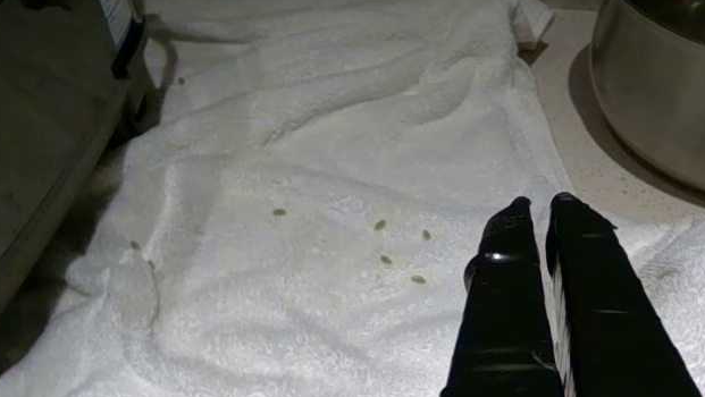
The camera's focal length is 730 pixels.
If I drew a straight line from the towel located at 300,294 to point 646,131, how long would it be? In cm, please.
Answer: approx. 24.1 cm
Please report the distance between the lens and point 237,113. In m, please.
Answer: approx. 0.518 m
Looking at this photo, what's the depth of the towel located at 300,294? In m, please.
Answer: approx. 0.404 m
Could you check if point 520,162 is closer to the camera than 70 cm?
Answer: yes
